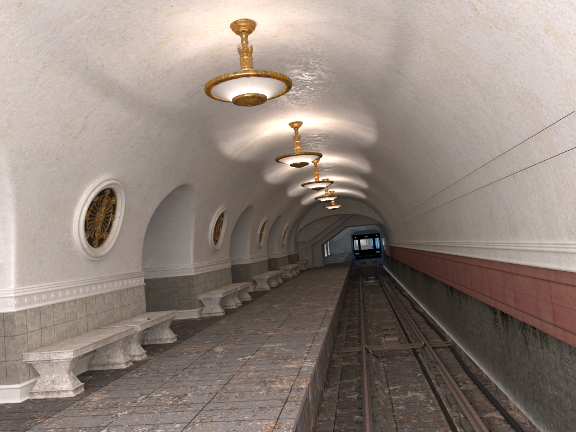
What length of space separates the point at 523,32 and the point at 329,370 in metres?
7.42

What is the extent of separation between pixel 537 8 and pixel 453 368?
7.12 metres

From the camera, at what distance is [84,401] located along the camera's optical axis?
520cm

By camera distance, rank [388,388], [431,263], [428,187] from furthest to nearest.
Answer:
[431,263] > [428,187] > [388,388]

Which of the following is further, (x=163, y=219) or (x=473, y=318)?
(x=163, y=219)

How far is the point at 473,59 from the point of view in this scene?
4.53 meters

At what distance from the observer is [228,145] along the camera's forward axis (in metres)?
10.3

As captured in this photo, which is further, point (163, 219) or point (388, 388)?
point (163, 219)

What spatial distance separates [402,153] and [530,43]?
21.8 feet

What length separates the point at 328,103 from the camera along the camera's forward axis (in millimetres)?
9027

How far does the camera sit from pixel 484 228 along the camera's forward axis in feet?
23.1

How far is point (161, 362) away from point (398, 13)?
5.23m

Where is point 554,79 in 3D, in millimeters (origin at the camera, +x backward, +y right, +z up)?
(-3592, 1922, 986)

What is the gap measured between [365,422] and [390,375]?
3.36 meters

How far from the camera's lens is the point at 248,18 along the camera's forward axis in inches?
222

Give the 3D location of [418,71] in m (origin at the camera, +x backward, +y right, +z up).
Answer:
(-5.77, 1.51, 1.67)

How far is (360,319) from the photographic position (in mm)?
14874

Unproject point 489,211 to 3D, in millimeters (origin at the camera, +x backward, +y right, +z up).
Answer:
(-6605, 2670, 56)

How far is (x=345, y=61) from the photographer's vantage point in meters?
6.64

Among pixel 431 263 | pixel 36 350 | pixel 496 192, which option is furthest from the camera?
pixel 431 263

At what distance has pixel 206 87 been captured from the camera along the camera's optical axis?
217 inches

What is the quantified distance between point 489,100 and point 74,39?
13.3 ft
